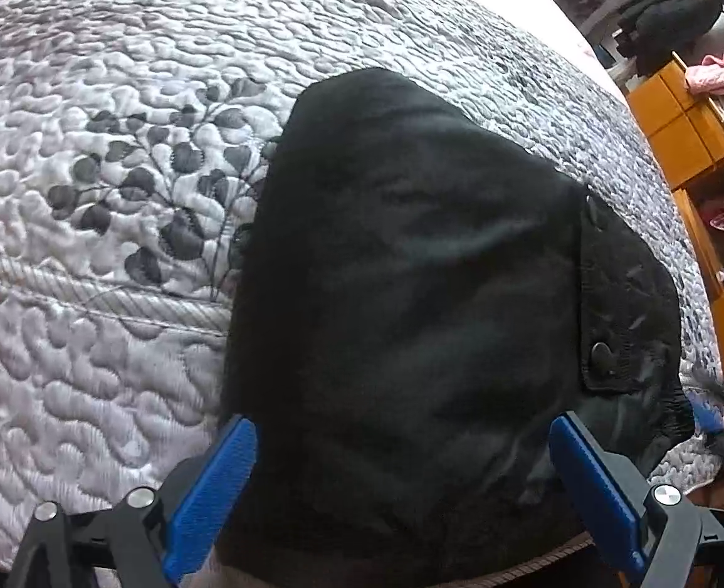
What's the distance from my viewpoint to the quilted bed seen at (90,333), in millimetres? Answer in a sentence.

Relative to the camera, the quilted bed seen at (90,333) sits at a depth of 156 mm.

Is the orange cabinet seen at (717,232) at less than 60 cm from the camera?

no

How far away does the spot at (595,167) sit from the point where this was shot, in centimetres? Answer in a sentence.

Looking through the camera, the spot at (595,167) is about 40.0 cm away.

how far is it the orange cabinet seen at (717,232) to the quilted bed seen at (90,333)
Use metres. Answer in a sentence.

The estimated distance from the quilted bed seen at (90,333) to the orange cabinet seen at (717,232) is 2.266 m.

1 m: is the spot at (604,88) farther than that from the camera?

no

